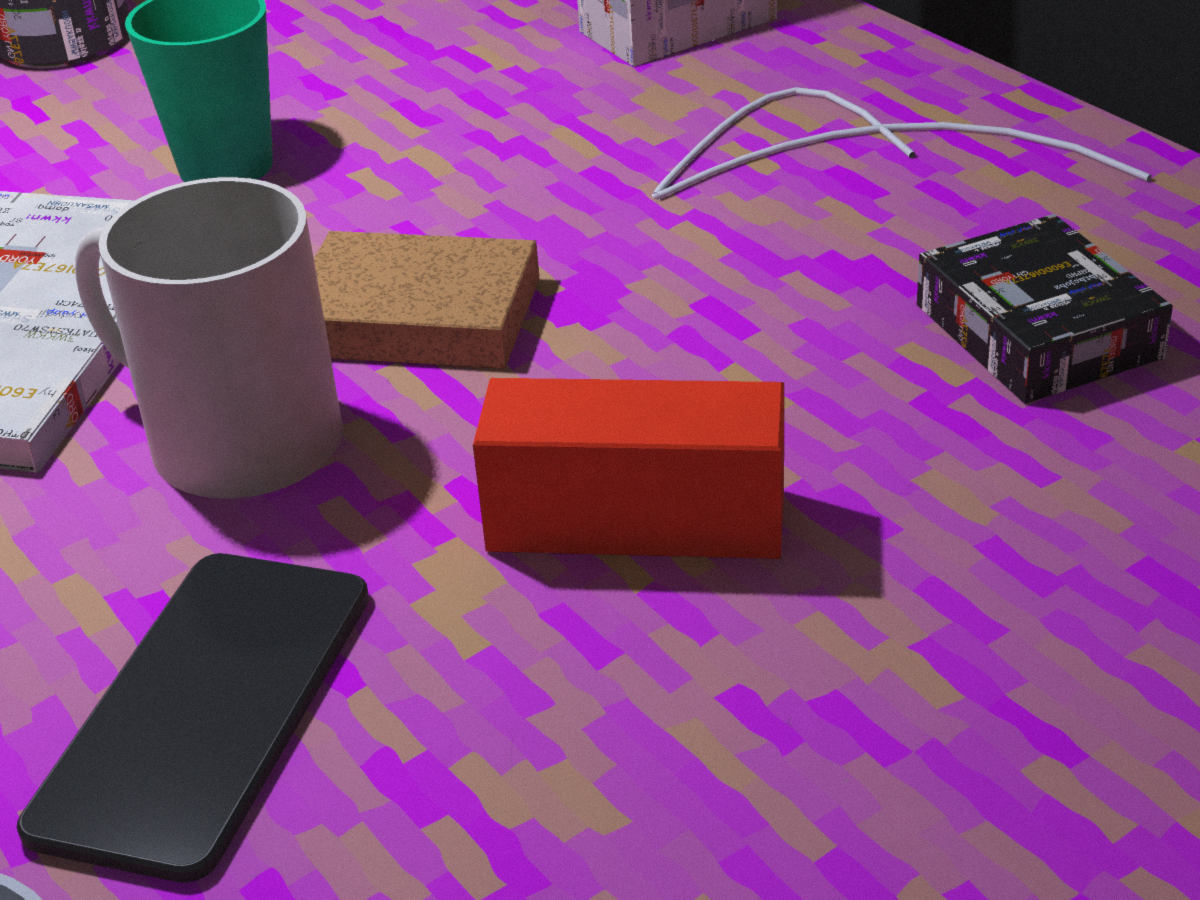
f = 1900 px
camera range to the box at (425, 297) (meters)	0.87
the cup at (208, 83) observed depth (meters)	0.96
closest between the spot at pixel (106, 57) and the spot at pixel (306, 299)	spot at pixel (306, 299)
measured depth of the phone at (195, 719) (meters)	0.68
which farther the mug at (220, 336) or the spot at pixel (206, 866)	mug at (220, 336)
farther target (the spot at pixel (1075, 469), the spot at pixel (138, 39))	spot at pixel (138, 39)
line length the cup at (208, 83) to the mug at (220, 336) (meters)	0.26
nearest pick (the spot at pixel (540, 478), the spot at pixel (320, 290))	spot at pixel (540, 478)
